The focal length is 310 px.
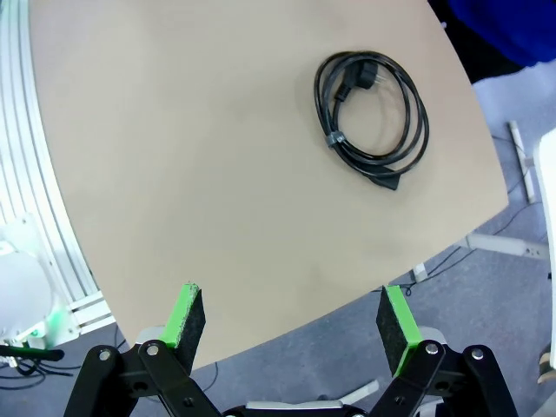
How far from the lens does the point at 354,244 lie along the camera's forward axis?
0.376m

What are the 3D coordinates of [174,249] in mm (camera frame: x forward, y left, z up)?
(342, 121, -42)

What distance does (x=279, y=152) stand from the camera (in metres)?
0.358

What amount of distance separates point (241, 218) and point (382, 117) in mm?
221

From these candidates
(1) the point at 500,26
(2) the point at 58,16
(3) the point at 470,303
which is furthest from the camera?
(3) the point at 470,303

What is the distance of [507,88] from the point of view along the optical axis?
1.466 metres

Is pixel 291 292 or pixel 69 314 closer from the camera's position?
pixel 291 292

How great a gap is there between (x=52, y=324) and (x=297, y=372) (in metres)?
1.143

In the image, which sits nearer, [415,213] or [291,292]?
[291,292]

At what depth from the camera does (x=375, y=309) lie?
1369 millimetres

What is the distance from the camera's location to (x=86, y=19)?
1.016ft

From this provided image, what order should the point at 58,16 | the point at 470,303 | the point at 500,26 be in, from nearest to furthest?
1. the point at 58,16
2. the point at 500,26
3. the point at 470,303

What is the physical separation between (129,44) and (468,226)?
1.742 ft

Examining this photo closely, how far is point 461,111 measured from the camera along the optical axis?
401mm

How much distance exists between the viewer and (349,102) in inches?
14.60

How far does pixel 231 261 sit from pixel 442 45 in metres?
0.445

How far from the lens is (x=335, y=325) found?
1.340 m

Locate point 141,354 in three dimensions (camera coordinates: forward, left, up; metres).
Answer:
(0.086, 0.045, -0.046)

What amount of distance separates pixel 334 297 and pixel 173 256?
200 millimetres

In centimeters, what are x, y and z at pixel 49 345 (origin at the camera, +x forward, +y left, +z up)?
(42.7, 42.6, -24.5)

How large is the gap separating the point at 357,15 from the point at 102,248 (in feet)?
1.489

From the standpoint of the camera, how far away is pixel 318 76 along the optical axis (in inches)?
13.94

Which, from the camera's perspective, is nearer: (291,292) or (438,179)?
(291,292)
